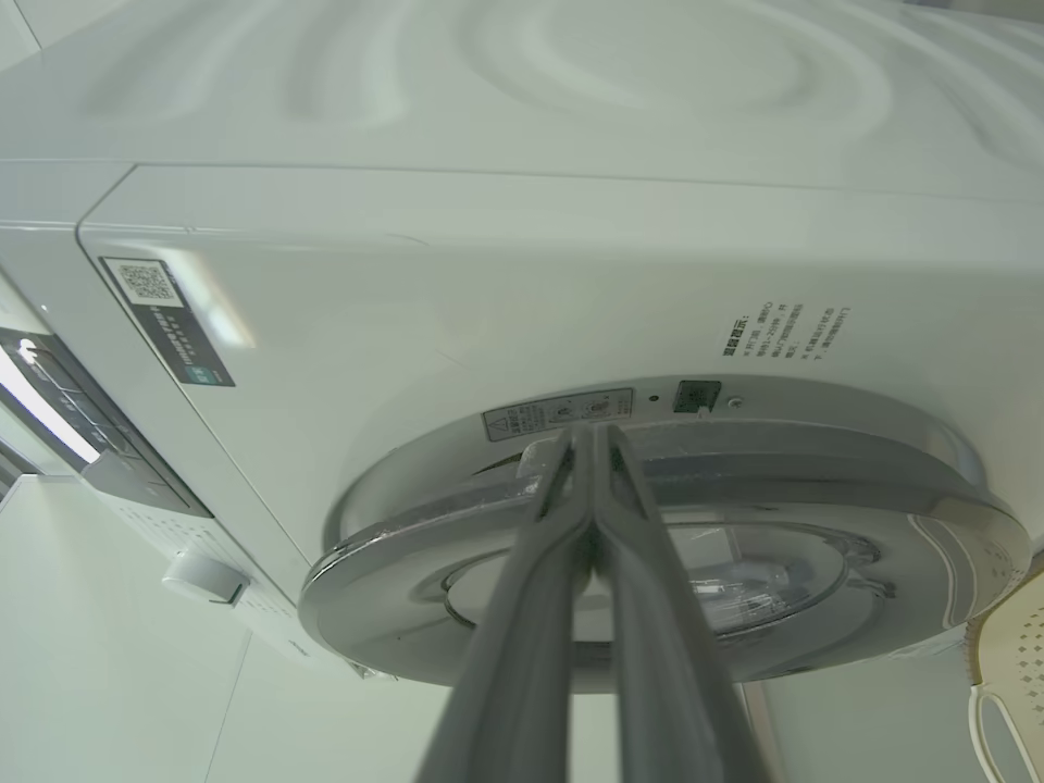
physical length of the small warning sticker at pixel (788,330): 47 mm
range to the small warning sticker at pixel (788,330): 217 mm
